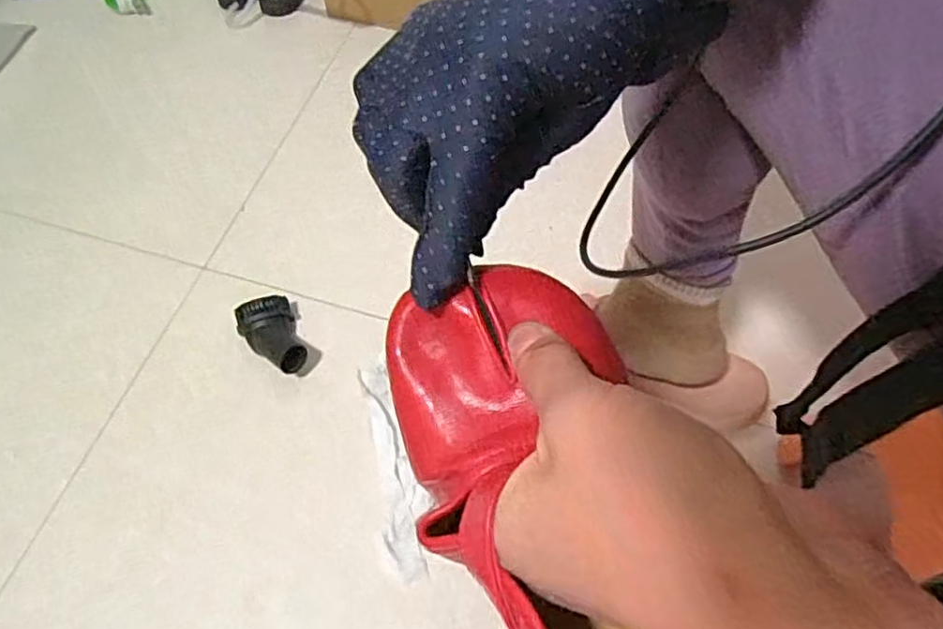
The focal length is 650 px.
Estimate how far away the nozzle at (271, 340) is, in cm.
76.5
